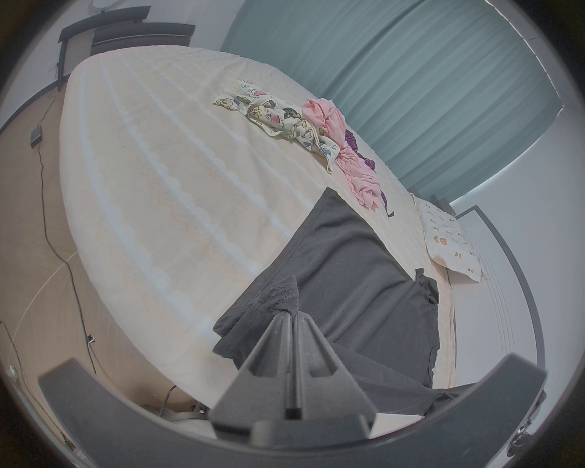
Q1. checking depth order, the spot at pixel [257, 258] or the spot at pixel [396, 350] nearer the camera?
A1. the spot at pixel [257, 258]

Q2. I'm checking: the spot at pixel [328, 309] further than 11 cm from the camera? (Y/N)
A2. Y

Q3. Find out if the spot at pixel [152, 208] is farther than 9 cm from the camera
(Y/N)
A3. Y

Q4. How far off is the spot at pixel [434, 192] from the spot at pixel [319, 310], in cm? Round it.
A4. 182 cm

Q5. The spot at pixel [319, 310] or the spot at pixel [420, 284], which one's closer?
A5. the spot at pixel [319, 310]

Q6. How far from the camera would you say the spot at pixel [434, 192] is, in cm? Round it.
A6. 123 cm

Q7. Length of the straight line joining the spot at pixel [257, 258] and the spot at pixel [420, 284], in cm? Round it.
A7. 51 cm

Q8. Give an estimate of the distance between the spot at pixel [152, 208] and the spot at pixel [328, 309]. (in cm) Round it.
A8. 24 cm

